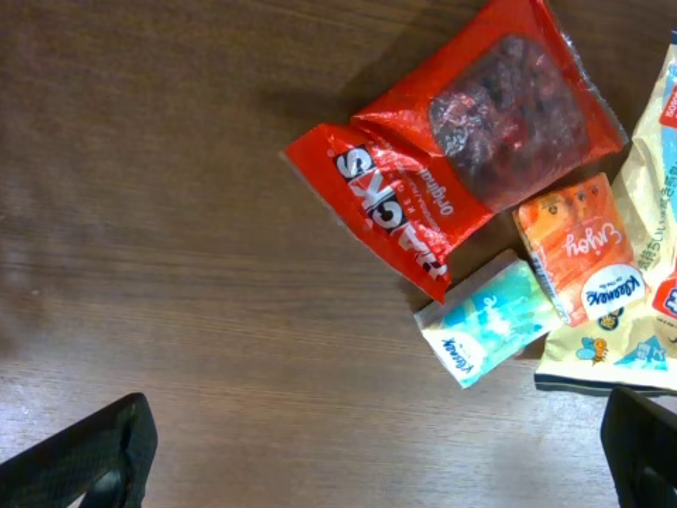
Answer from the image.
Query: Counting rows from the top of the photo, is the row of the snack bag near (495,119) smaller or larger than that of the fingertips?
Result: Smaller.
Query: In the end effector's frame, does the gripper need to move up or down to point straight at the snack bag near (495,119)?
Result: Up.
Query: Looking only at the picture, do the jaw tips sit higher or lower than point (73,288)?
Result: Lower.
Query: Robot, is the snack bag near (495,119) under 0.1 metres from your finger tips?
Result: No.
